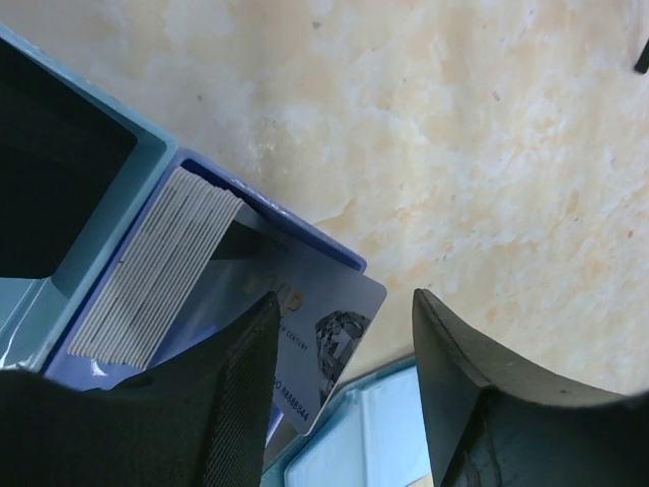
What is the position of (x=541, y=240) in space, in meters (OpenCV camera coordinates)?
(0.165, -0.002, 0.324)

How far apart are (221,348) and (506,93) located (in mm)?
249

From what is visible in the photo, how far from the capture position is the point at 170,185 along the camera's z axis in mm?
111

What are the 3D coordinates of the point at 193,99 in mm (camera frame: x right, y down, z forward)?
(-53, -58, 181)

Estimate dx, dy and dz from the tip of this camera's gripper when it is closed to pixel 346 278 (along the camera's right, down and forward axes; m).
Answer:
(-0.001, -0.007, 0.003)

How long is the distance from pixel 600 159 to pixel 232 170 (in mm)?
300

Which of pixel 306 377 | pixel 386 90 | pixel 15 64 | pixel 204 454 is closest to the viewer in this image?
pixel 204 454

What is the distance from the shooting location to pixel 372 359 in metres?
0.266

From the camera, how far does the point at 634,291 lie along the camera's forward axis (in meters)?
0.425

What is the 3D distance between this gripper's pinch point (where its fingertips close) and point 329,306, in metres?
0.008

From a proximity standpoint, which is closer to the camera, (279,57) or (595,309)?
(279,57)

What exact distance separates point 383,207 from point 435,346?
14.5 cm

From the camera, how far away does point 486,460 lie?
0.068 m

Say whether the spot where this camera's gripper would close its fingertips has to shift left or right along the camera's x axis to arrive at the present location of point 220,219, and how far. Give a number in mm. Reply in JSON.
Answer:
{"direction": "left", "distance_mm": 36}

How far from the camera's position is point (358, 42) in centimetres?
21.1

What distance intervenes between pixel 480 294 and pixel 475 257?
0.031 metres

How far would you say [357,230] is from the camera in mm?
237

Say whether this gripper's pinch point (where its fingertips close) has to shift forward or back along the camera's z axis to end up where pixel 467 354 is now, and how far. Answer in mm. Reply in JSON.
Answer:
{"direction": "back", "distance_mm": 60}

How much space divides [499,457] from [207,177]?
97 mm

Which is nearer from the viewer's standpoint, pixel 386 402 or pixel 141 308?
pixel 141 308

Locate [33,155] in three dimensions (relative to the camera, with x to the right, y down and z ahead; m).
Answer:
(-0.073, -0.022, 0.113)

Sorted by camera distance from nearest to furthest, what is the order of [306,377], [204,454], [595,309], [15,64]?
[204,454], [15,64], [306,377], [595,309]

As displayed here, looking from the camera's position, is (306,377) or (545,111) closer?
(306,377)

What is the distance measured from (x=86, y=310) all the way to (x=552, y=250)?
1.072 ft

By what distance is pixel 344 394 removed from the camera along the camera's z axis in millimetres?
253

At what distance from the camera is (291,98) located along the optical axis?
0.660 feet

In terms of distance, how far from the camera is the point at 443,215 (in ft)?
0.873
